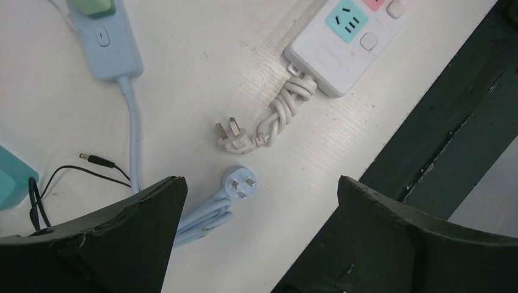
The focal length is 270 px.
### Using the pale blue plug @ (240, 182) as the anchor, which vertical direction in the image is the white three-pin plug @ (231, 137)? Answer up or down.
up

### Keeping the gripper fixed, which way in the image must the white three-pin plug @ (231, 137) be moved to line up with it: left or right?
right

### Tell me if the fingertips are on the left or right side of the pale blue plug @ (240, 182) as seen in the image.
right

